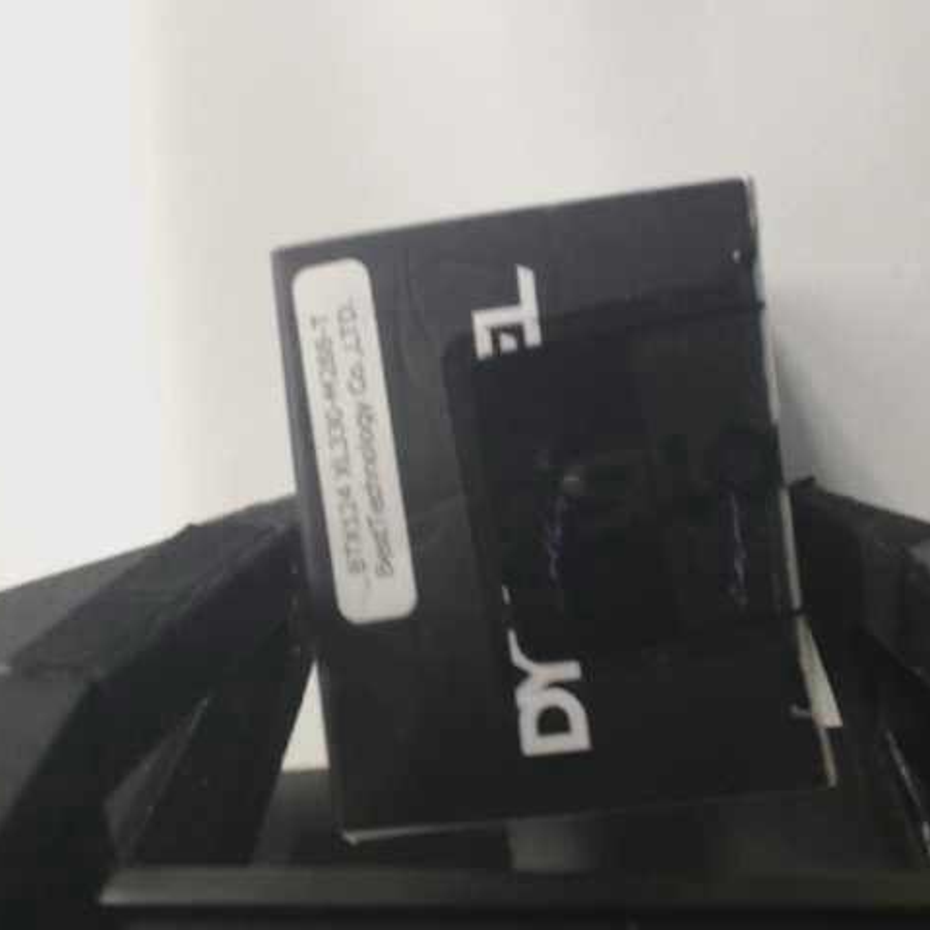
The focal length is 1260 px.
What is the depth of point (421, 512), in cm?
12.8
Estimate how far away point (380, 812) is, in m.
0.129
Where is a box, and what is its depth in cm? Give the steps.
Pixel: (549, 533)
Endpoints: (503, 213), (585, 808)
Size in pixels = sqrt((585 - 503)^2 + (808 - 213)^2) = 601 px
Real size ≈ 6.0 cm
Distance from the camera = focal length * real size / size in pixels = 1260 * 6.0 / 601 = 12.6 cm
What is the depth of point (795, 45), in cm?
17.2
